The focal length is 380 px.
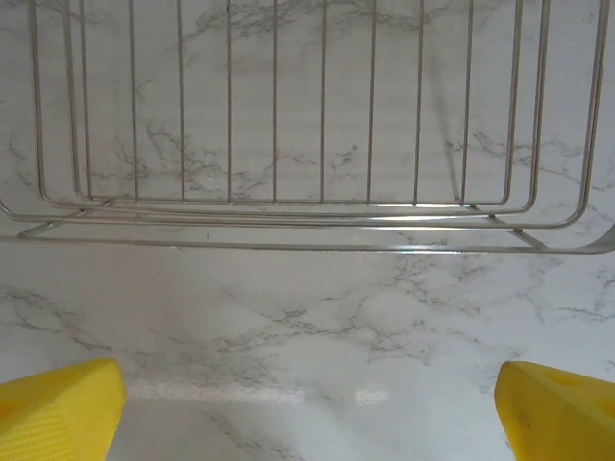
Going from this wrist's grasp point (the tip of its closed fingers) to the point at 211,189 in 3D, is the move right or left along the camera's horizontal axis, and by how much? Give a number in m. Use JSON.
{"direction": "left", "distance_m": 0.068}

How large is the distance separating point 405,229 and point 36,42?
0.289m

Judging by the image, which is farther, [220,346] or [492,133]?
[220,346]

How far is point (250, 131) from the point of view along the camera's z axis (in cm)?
26.4

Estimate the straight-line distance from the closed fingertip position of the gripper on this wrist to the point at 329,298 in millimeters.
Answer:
184

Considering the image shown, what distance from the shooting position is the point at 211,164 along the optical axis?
0.267 meters

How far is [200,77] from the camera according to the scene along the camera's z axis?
0.854ft

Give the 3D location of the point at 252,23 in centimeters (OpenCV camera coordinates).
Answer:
(-3.7, -14.3, 25.6)

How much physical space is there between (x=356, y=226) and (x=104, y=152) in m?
0.187

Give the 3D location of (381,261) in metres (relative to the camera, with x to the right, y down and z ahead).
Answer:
(0.054, 0.020, 0.272)

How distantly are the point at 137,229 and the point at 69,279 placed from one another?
0.065m

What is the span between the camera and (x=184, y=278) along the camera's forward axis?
27.6cm

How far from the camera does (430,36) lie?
10.02 inches

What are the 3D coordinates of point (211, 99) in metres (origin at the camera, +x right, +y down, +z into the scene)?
(-0.066, -0.093, 0.262)

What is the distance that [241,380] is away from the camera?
28.4cm

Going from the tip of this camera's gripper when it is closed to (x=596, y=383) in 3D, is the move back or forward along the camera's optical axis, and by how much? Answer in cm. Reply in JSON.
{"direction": "back", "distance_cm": 1.7}

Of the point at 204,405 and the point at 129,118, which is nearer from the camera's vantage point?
the point at 129,118

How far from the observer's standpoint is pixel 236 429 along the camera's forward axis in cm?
28.8

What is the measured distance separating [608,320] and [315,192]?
234 mm

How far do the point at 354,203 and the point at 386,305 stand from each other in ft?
0.258

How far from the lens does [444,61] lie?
0.256 meters

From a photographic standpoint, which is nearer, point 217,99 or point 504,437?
point 217,99

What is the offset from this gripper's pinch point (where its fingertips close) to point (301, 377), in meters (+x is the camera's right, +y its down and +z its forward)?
(-0.005, 0.072, 0.189)

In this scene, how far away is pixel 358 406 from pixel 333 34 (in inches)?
10.58

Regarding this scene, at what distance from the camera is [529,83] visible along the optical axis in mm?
257
